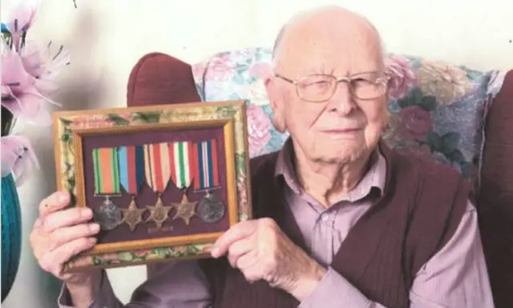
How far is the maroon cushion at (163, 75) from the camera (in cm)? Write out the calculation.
Edges: (126, 96), (199, 96)
Real size ~ 16.3 cm
Apparent size = 199 - 126 = 73 px
Focal length ~ 690 px
Distance = focal length * real size / apparent size = 690 * 16.3 / 73 = 154.1 cm
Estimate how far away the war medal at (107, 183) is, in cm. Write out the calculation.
Edges: (105, 147), (109, 230)
Real size ~ 13.6 cm
Apparent size = sqrt((109 - 105)**2 + (230 - 147)**2) = 83 px
Distance = focal length * real size / apparent size = 690 * 13.6 / 83 = 113.1 cm
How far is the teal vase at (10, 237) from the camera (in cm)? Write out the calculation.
Edges: (9, 174), (10, 291)
Real size ~ 25.6 cm
Apparent size = sqrt((10 - 9)**2 + (291 - 174)**2) = 117 px
Distance = focal length * real size / apparent size = 690 * 25.6 / 117 = 151.0 cm
